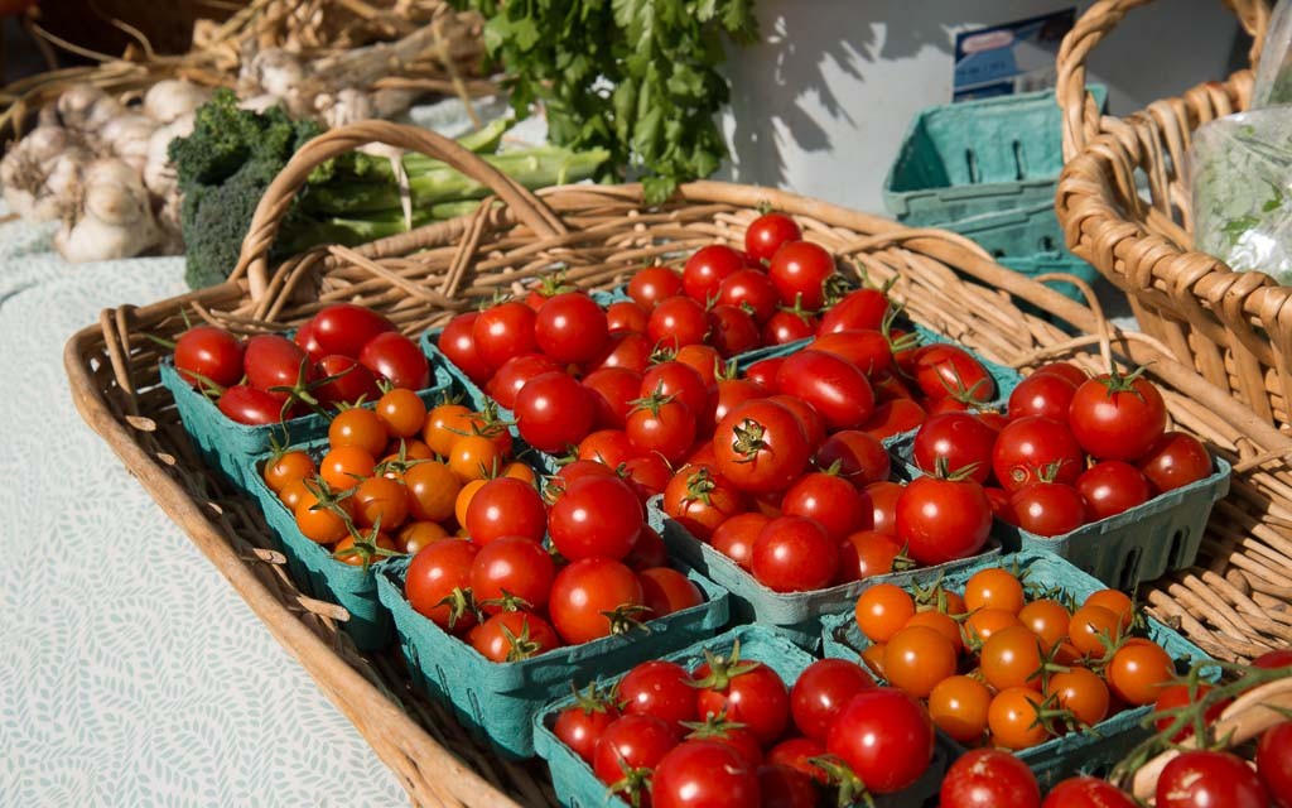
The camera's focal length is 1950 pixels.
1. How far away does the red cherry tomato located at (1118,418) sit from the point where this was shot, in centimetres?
74.8
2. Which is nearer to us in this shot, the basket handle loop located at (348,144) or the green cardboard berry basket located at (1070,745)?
green cardboard berry basket
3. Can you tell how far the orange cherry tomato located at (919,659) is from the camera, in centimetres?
65.0
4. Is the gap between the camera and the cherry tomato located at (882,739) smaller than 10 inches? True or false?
false
